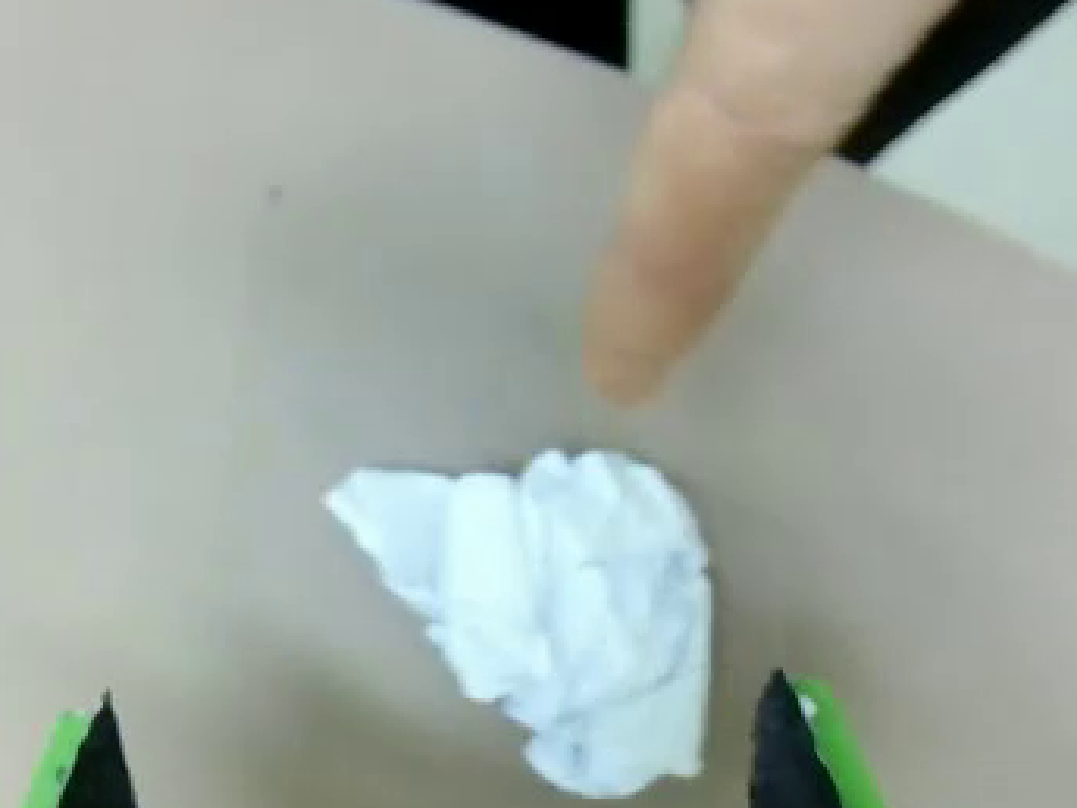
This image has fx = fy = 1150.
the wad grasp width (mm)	46
